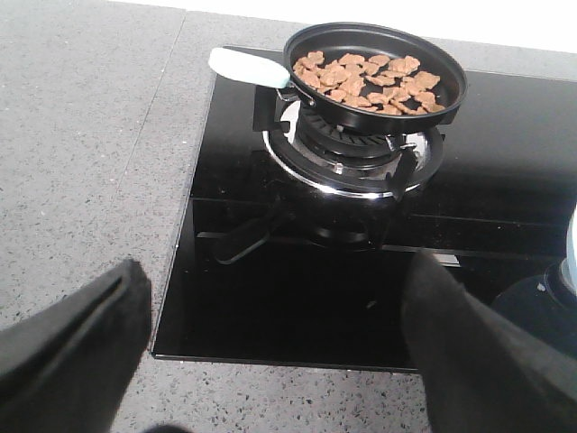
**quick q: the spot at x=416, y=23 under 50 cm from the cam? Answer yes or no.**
no

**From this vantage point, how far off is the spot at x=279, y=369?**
28.4 cm

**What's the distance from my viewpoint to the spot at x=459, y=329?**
8.8 cm

